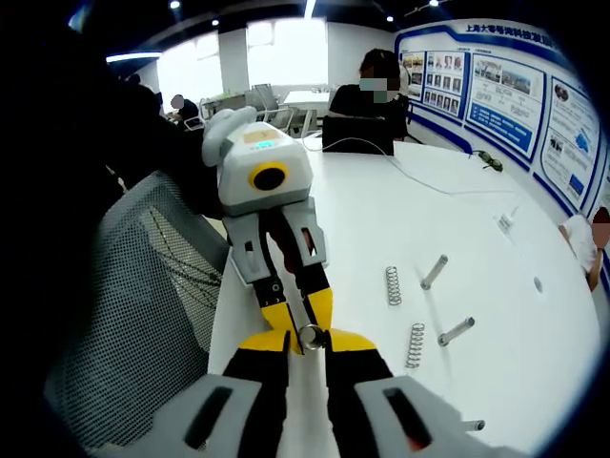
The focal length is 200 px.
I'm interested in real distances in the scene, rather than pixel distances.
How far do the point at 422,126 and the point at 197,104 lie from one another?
4.172 m

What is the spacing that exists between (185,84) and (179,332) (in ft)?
15.761

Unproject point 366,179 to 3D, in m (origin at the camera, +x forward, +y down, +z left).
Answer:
(0.439, -0.130, -0.134)

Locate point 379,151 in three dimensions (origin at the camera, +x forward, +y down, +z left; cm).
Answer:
(55.5, -26.2, -22.0)

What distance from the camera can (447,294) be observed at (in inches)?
8.76

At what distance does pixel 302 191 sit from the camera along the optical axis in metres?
0.164

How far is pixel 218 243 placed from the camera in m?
0.284

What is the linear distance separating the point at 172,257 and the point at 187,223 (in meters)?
0.053

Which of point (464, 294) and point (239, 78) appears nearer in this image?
point (464, 294)

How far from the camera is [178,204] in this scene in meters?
0.226

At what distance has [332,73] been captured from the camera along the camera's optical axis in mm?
3162

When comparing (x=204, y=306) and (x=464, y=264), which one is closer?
(x=204, y=306)

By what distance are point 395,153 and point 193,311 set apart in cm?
67.2

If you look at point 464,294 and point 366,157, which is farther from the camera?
point 366,157

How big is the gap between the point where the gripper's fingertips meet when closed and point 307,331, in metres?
0.021

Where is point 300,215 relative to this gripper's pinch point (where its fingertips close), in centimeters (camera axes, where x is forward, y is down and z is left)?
(5.1, -8.0, 1.1)

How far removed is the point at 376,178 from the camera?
443 mm

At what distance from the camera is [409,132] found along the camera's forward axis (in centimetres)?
318.4

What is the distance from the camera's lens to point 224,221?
0.162 meters

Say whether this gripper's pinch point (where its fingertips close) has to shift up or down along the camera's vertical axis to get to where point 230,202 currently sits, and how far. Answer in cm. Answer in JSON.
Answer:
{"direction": "up", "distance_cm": 8.7}

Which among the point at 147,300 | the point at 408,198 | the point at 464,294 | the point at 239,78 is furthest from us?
the point at 239,78

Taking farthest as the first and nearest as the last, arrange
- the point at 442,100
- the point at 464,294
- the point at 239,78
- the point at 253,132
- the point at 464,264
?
the point at 239,78, the point at 442,100, the point at 464,264, the point at 464,294, the point at 253,132

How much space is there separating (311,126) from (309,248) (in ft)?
6.867

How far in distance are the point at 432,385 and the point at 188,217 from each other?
36.6cm

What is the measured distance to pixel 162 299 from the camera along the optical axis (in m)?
0.175

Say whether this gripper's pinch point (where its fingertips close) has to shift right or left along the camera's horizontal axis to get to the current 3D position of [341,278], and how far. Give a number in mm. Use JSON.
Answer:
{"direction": "right", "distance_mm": 39}

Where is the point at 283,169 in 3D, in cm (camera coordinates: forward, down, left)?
(13.1, -4.5, 1.7)
